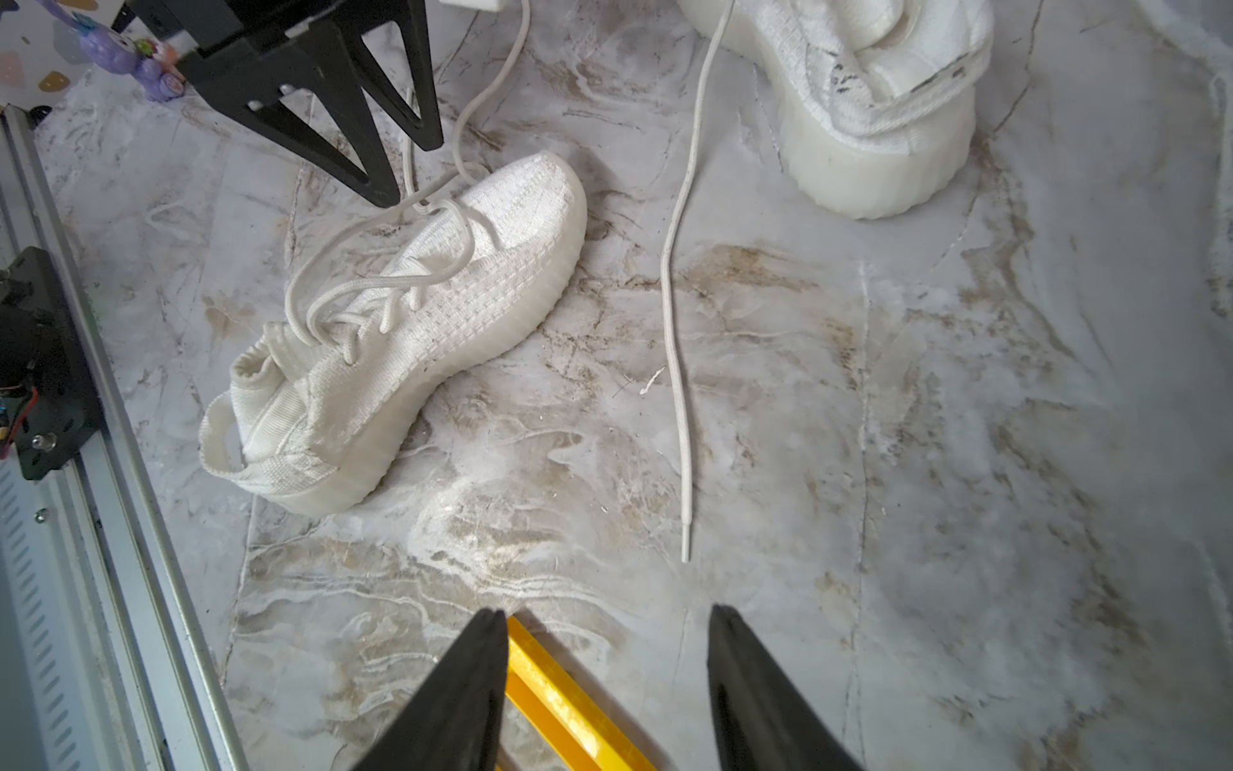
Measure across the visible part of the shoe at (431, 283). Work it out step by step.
Physical size ≈ 22.2 cm
Endpoints: (233, 481), (559, 157)
Apparent size = √((559 - 233)² + (481 - 157)²) = 460 px
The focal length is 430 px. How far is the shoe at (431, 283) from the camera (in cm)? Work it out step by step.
Distance = focal length × physical size / apparent size = 430 × 22.2 / 460 = 20.8 cm
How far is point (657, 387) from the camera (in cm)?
22.9
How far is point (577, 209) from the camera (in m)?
0.232
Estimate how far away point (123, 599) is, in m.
0.290
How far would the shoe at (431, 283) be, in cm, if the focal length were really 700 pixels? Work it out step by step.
Distance = focal length × physical size / apparent size = 700 × 22.2 / 460 = 33.8 cm
